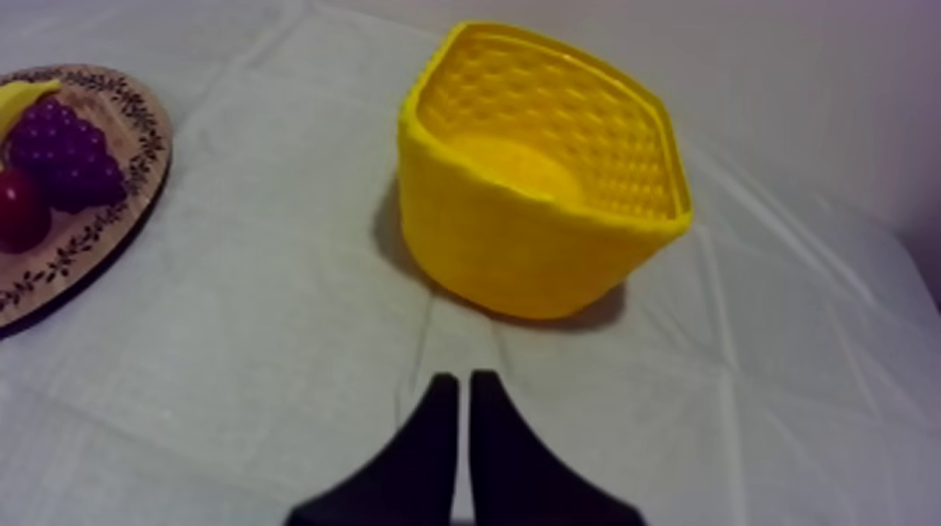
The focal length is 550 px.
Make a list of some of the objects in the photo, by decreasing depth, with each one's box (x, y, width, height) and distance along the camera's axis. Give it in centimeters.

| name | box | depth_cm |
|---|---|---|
| yellow basket | [398, 22, 294, 297] | 45.3 |
| brown decorated plate | [0, 64, 172, 272] | 33.9 |
| purple grape bunch | [8, 98, 118, 116] | 26.4 |

